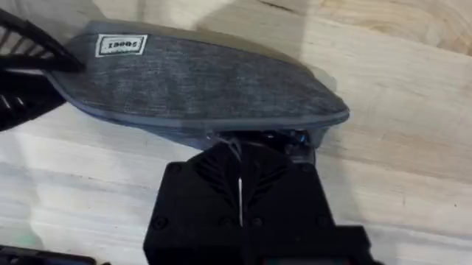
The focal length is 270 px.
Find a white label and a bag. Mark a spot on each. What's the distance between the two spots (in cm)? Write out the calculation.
White label: at (121, 45), depth ~ 21.5 cm
Bag: at (199, 81), depth ~ 20.1 cm
Offset across the image ~ 7.2 cm
Depth offset = 21.5 - 20.1 = 1.4 cm
Total distance = sqrt(offset across the image**2 + depth offset**2) = sqrt(7.2**2 + 1.4**2) = 7.3 cm
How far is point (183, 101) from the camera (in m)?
0.199
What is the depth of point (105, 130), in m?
0.287
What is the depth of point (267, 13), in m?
0.231
